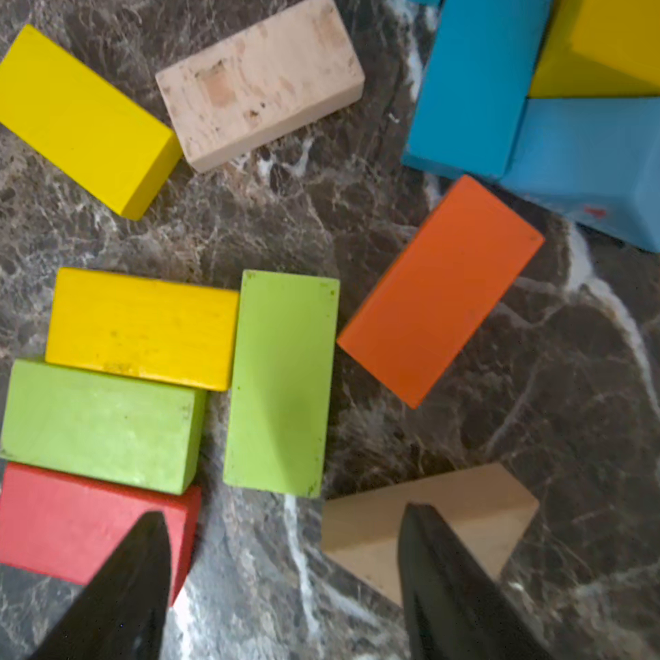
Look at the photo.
### Give me the fingertip distance to the yellow block at pixel x=64, y=110. Tell me briefly.
Estimated at 5.2 inches.

### Give me the fingertip distance to the light green block at pixel x=287, y=306. Tell me briefly.
Estimated at 2.3 inches.

### Give me the fingertip distance to the orange block at pixel x=474, y=246. Tell me briefly.
Estimated at 3.4 inches.

